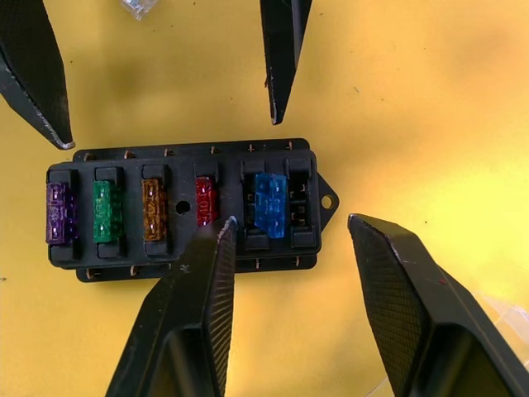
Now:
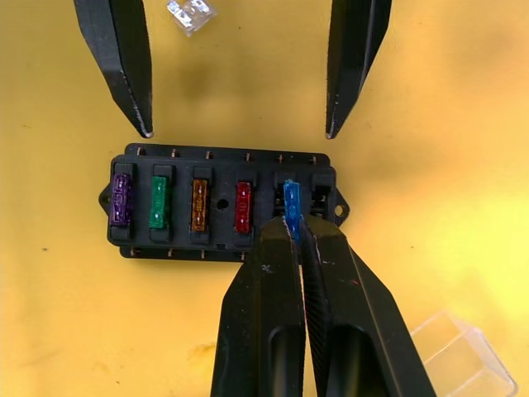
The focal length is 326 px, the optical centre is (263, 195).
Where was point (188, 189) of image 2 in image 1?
[140, 193]
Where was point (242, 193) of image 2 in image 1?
[202, 190]
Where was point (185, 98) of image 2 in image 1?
[135, 95]
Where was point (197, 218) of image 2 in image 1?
[150, 226]
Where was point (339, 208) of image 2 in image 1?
[326, 199]
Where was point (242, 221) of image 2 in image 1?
[205, 223]
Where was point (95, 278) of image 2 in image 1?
[57, 310]
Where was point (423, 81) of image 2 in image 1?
[408, 37]
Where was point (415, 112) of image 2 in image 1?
[402, 74]
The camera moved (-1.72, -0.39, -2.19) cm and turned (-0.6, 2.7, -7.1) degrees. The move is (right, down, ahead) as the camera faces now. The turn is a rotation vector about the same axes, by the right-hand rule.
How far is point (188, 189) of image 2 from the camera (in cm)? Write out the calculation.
Match in image 1: (140, 193)
Lens distortion: small
Corrected for the turn = (140, 193) rotated by (0.6, -2.7, 7.1) degrees = (124, 173)
Parallax in x = 124 − 188 = -64 px
Pixels from centre = 124 − 263 = -139 px
Depth = (focal length × move right − pixels from centre × move ahead) ÷ parallax = (326 × (-1.72) − (-139) × (-2.19)) ÷ (-64) = (-560.72 − 304.41) ÷ (-64) = -865.13 ÷ (-64) = 13.5 cm
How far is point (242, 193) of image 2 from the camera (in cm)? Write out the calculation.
Match in image 1: (202, 190)
Lens distortion: small
Corrected for the turn = (202, 190) rotated by (0.6, -2.7, 7.1) degrees = (187, 178)
Parallax in x = 187 − 242 = -55 px
Pixels from centre = 187 − 263 = -76 px
Depth = (focal length × move right − pixels from centre × move ahead) ÷ parallax = (326 × (-1.72) − (-76) × (-2.19)) ÷ (-55) = (-560.72 − 166.44) ÷ (-55) = -727.16 ÷ (-55) = 13.2 cm
